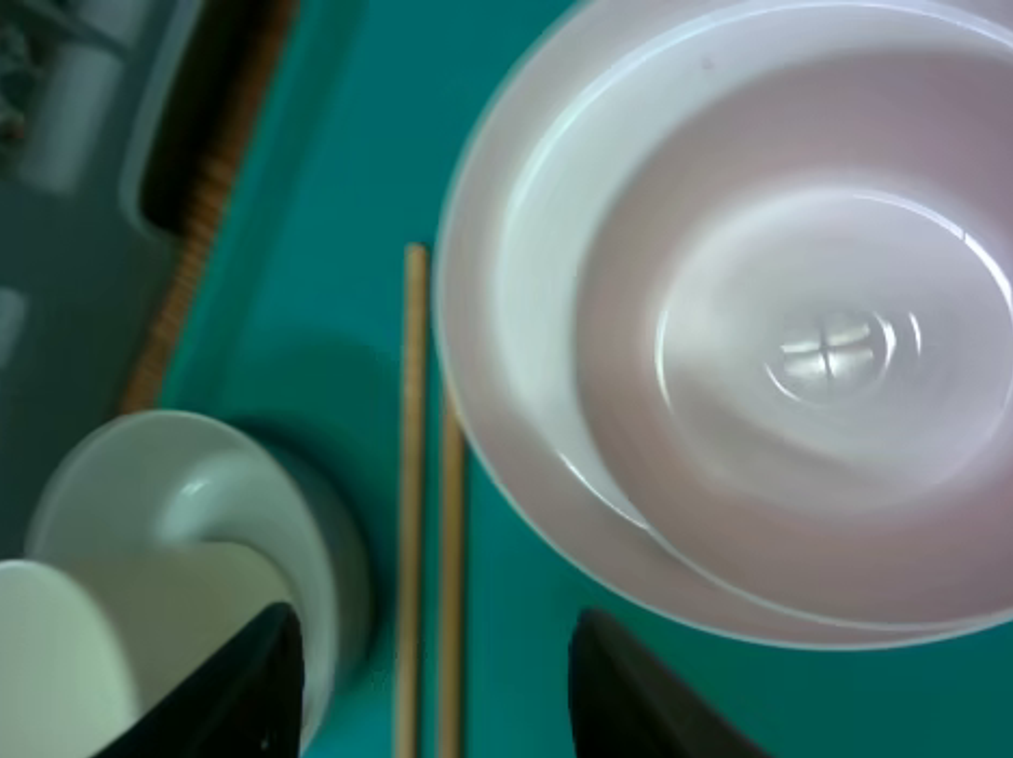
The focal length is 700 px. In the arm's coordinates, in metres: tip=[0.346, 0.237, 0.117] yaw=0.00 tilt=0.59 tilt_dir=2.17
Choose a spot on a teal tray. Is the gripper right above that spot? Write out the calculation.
Teal tray: pixel (996, 702)
Going straight down, the gripper lands at: (567, 529)
Offset right in the picture ~ 0.104 m
Offset up in the picture ~ -0.041 m
Picture right, in the arm's axes = (cos(yaw), sin(yaw)) = (cos(0.00), sin(0.00)) = (1.000, 0.000)
Picture up, in the arm's axes = (-sin(yaw), cos(yaw)) = (0.000, 1.000)
Move = offset right * picture right + offset up * picture up = 0.104 * (1.000, 0.000) + (-0.041) * (0.000, 1.000) = (0.104, -0.041) m
Goal = tip + move = (0.346, 0.237) + (0.104, -0.041) = (0.450, 0.196) m
Distance to move = sqrt(0.104**2 + (-0.041)**2) = 0.112 m
Lined up (within 0.02 m)? 0.112 >= 0.02, so no
